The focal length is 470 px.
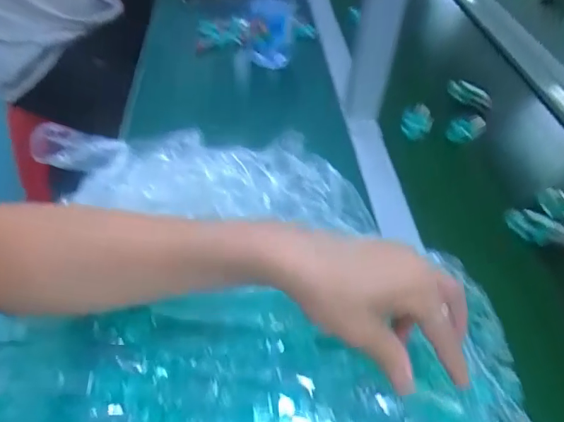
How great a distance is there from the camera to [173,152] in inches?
15.56

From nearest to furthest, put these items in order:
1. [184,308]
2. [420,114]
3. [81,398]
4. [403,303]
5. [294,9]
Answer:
[403,303] < [81,398] < [184,308] < [420,114] < [294,9]

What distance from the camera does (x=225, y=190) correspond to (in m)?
0.390

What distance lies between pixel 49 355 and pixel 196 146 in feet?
0.630

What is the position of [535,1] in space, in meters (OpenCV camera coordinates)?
(0.607, -0.504, 1.124)

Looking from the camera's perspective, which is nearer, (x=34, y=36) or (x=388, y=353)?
(x=388, y=353)

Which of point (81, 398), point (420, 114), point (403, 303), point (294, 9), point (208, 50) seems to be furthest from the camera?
point (208, 50)

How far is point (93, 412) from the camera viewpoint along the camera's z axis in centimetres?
31.1

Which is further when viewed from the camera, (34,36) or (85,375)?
(34,36)

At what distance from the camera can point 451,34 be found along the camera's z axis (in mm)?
1651

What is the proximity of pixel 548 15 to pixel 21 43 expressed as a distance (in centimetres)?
120.7

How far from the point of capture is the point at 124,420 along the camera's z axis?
0.310 meters

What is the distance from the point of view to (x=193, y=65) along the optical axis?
87.5 centimetres

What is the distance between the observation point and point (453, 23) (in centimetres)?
156.7

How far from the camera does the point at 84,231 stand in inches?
12.09

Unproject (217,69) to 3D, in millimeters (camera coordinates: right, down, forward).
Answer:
(-120, -263, 871)

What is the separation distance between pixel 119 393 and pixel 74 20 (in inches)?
33.93

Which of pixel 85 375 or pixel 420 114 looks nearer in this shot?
pixel 85 375

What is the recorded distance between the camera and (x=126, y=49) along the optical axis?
3.206 ft

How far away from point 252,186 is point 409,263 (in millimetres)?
159

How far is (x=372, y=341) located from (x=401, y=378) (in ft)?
0.098

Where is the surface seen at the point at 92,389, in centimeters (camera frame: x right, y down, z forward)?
(-12.8, 12.2, 31.8)

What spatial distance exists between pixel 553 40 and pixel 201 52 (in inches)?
37.92
